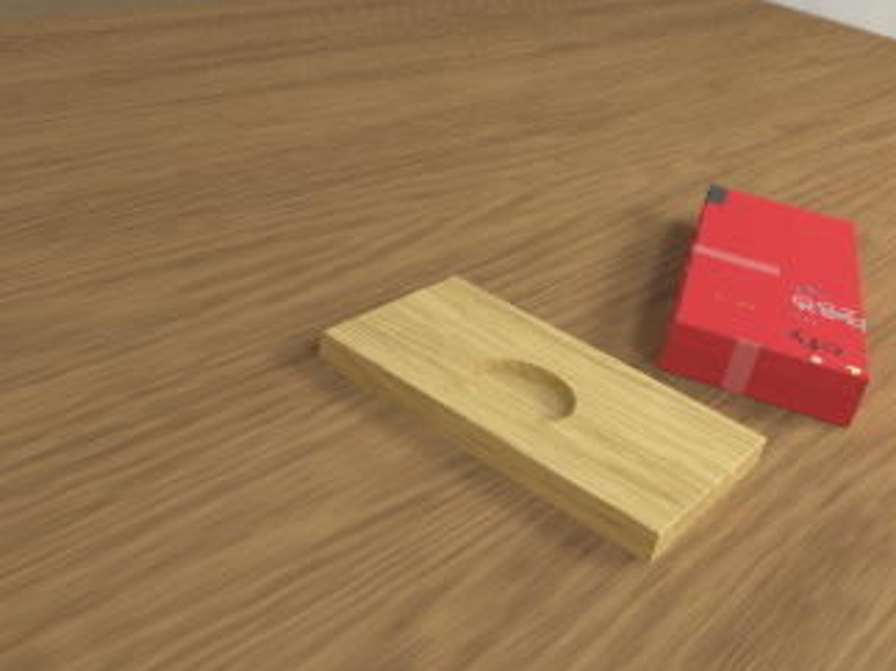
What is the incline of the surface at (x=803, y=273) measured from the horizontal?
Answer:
approximately 0 deg
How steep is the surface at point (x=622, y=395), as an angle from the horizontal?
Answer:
approximately 0 deg
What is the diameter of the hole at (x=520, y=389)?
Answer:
approximately 38 millimetres
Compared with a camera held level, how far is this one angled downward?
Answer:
approximately 29 deg
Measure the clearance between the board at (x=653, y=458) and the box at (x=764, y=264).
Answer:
approximately 26 millimetres
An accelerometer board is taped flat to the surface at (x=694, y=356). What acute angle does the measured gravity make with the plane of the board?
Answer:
approximately 0 deg
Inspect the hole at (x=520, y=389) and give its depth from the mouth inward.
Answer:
approximately 6 millimetres
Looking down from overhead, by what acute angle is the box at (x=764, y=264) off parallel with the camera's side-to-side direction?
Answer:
approximately 73 deg
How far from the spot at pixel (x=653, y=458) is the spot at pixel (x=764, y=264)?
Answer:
approximately 157 millimetres
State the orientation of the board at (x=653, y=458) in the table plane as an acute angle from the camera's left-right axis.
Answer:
approximately 37 deg
